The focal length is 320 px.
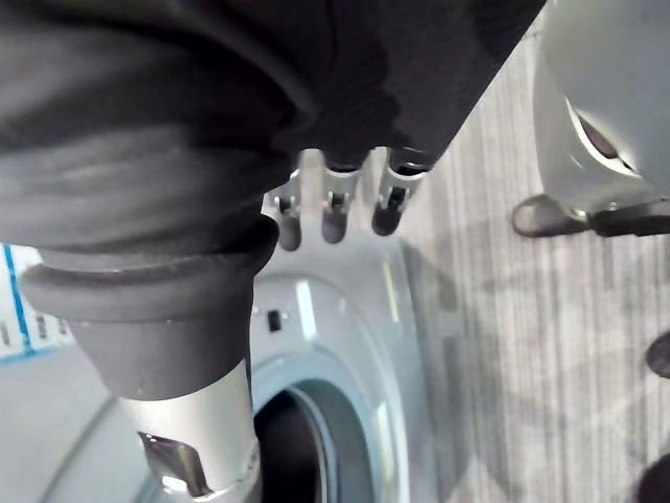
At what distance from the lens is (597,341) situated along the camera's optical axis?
508mm

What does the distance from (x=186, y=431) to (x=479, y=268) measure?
1.930 ft

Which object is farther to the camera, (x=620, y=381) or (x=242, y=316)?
(x=620, y=381)

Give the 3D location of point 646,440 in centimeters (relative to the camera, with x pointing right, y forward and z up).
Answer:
(51.6, 49.2, -28.2)

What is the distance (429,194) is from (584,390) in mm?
421

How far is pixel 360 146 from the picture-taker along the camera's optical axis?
7.7cm

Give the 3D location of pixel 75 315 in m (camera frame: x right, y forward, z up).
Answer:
(-0.045, 0.057, -0.009)

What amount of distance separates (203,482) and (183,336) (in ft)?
0.12

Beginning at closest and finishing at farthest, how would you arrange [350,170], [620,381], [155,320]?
[155,320] → [350,170] → [620,381]

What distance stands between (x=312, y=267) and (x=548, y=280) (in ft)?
1.47

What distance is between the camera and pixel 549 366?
543 mm

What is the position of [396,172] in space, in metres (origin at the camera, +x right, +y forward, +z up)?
(0.029, 0.130, 0.038)

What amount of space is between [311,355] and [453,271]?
0.41 metres

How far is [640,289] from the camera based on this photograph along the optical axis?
0.48 m

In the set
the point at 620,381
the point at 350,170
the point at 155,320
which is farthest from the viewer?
the point at 620,381

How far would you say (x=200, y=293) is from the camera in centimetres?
5.8

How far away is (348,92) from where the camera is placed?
0.06m

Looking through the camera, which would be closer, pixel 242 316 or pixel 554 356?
pixel 242 316

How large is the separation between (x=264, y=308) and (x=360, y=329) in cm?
16.4

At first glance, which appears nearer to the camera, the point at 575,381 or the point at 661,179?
the point at 661,179

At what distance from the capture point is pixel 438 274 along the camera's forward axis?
603 millimetres

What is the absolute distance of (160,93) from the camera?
36 millimetres

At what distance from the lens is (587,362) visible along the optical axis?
0.52 metres
